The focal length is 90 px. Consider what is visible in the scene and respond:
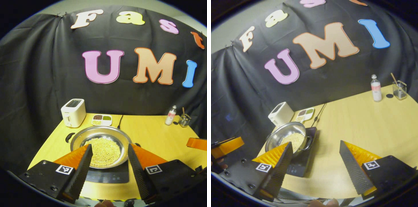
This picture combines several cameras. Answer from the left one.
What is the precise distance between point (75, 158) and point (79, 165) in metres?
0.016

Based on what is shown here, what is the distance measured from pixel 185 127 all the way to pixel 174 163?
2.680 ft

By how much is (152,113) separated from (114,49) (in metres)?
0.679

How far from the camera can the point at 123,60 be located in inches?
22.58

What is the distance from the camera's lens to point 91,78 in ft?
2.219

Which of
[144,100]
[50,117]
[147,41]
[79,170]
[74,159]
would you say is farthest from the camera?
[50,117]

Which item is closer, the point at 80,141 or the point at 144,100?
the point at 80,141

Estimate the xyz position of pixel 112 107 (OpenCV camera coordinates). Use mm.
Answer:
(78, 42, 769)

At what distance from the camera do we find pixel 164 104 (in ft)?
2.212

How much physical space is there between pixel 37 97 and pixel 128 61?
31.82 inches

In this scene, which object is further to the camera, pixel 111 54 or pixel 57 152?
pixel 111 54

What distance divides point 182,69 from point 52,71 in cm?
112.3

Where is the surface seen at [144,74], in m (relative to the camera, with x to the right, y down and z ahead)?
(0.291, -0.240, 0.587)

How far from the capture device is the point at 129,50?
53.0cm

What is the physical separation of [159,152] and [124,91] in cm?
54.2

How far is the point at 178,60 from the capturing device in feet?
1.543

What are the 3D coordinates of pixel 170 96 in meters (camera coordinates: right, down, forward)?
(0.563, -0.070, 0.634)

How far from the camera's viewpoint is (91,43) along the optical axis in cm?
54.7

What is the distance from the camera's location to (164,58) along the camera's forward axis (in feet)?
1.608

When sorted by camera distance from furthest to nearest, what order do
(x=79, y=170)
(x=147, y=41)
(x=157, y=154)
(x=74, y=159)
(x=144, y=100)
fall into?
(x=144, y=100) → (x=147, y=41) → (x=157, y=154) → (x=74, y=159) → (x=79, y=170)

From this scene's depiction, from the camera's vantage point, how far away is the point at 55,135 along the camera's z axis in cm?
52.2

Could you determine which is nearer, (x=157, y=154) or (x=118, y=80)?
(x=157, y=154)

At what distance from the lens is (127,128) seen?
0.609 m
